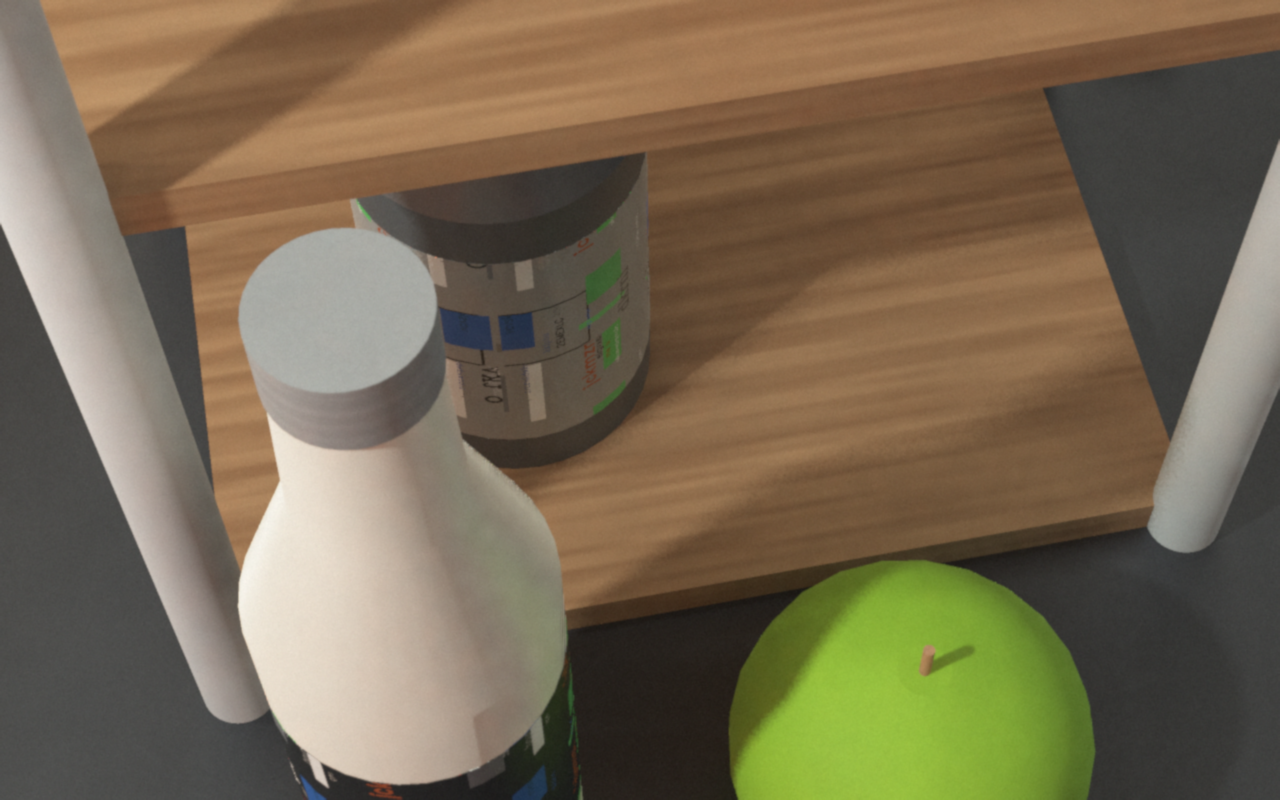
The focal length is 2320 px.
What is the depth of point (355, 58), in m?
0.42
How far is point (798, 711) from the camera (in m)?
0.49
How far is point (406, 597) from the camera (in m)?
0.40
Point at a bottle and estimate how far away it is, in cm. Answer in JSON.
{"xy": [394, 550], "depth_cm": 38.6}
